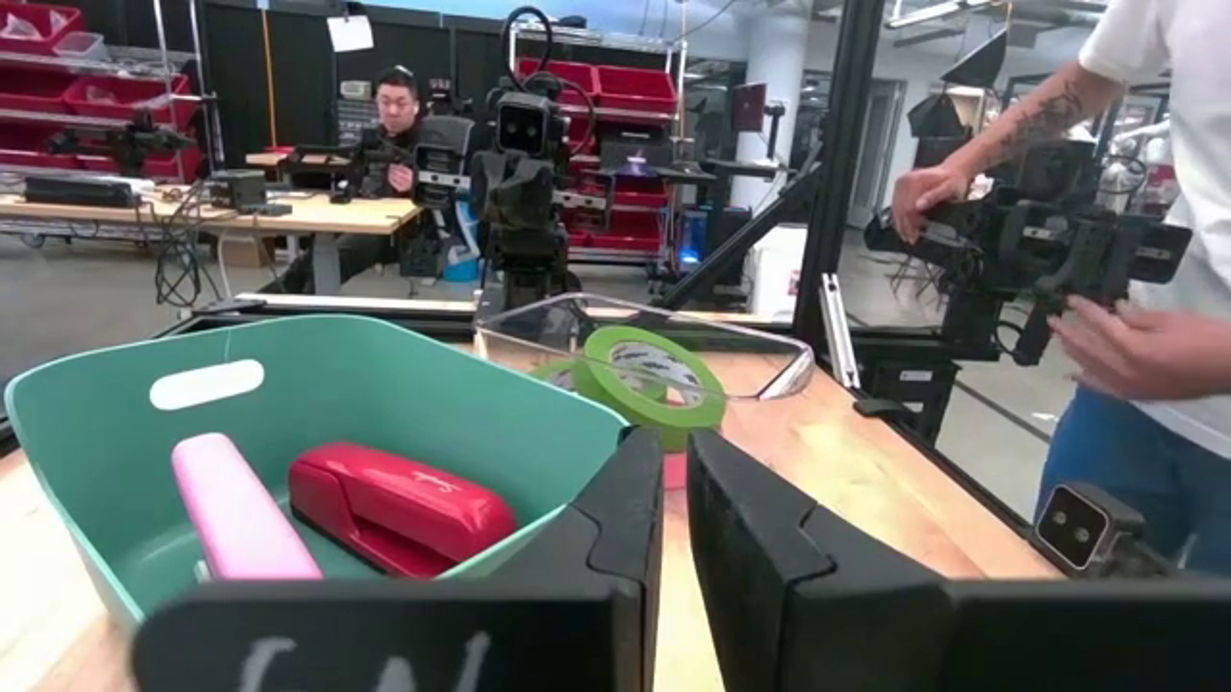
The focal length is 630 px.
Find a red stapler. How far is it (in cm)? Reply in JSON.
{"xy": [408, 516], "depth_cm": 33.0}
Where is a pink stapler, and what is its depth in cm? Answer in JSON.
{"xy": [254, 546], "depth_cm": 26.3}
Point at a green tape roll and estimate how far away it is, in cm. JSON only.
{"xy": [629, 346], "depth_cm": 51.6}
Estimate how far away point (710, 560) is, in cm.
8.8
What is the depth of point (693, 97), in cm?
451.1
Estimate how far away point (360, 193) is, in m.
2.57
